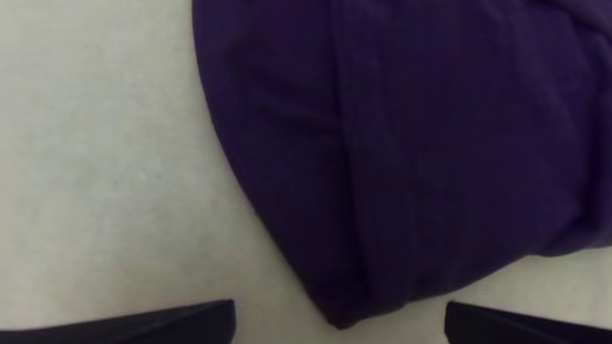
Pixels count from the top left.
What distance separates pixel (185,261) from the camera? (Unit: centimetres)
Pixel (185,261) sits about 12.5 centimetres away.
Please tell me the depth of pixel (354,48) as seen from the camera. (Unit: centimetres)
I'd estimate 15.2 centimetres.
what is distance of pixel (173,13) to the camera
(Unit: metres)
Maybe 0.140 metres.
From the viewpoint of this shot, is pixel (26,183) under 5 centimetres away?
nope
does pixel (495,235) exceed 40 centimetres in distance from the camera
nope
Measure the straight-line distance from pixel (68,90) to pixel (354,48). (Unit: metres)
Just about 0.115 metres.
